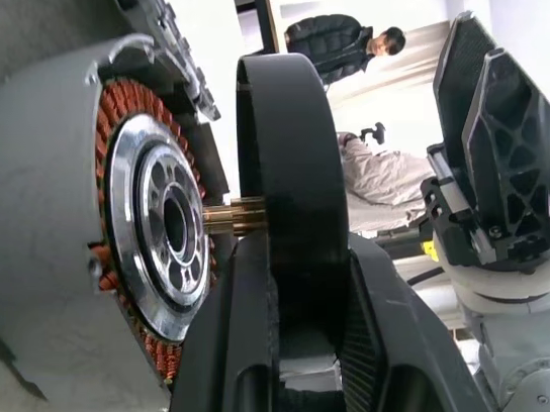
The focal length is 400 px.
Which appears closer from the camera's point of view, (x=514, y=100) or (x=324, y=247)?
(x=324, y=247)

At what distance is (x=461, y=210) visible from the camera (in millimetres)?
171

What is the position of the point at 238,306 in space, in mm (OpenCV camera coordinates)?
(-6, 17, 66)

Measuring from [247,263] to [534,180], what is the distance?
0.103m

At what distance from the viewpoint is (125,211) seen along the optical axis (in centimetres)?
8.3

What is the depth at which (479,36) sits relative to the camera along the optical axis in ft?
0.468

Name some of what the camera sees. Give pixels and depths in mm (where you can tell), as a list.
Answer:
- motor housing (38, 267)
- person (343, 44)
- rotor (287, 156): 78 mm

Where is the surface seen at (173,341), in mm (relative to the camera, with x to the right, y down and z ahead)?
(-23, 31, 91)

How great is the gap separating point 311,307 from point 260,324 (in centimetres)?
1.9

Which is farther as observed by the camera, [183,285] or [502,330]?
[502,330]

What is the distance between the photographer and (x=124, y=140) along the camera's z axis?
8.9 centimetres

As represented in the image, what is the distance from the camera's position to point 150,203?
0.092 meters

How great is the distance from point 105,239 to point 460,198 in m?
0.151

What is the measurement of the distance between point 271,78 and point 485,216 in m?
0.107

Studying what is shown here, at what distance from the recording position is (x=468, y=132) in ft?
0.416

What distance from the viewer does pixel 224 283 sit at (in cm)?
7.5

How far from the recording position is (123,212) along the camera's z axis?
0.272 feet

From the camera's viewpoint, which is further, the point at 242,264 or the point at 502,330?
the point at 502,330
